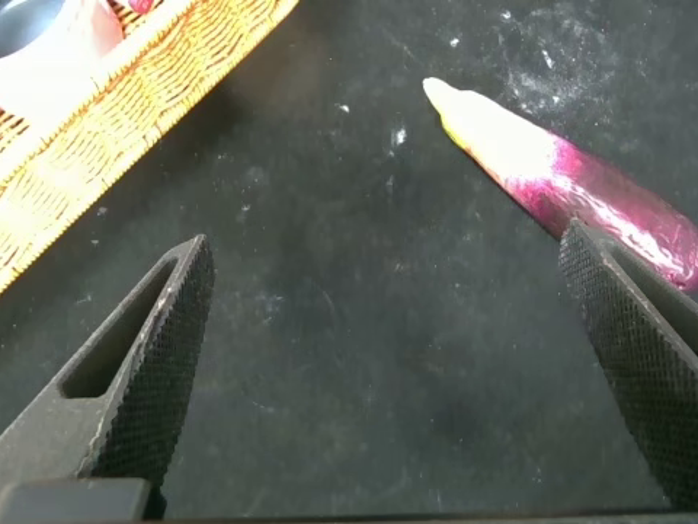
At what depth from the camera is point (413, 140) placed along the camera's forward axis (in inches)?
10.47

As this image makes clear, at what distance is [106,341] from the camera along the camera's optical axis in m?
0.079

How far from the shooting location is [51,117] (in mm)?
194

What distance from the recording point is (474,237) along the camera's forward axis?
10.16 inches

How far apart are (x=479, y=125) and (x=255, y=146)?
0.122m

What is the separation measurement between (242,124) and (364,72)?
0.252 ft

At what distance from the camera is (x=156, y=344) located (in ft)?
0.261

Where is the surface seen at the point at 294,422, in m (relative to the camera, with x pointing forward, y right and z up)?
(0.241, -0.028, -0.082)

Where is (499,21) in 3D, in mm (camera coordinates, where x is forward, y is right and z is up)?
(278, 90, 144)

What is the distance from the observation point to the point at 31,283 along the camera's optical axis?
0.250 meters

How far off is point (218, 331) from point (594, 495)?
0.691 feet

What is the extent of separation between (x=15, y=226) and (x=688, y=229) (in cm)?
32.2

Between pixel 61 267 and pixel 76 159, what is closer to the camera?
pixel 76 159

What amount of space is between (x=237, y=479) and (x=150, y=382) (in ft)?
0.605

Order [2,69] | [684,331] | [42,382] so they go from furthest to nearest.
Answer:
[42,382], [2,69], [684,331]

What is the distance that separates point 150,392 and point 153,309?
0.052 feet

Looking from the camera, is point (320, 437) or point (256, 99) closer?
point (320, 437)

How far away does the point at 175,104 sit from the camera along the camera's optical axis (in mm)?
253

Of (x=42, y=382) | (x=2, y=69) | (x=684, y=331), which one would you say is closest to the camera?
(x=684, y=331)

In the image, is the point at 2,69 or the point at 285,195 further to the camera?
the point at 285,195

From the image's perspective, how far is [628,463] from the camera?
0.241 m

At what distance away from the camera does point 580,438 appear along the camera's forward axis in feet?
0.795

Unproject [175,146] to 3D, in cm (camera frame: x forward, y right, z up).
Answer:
(26.2, -9.7, 6.5)
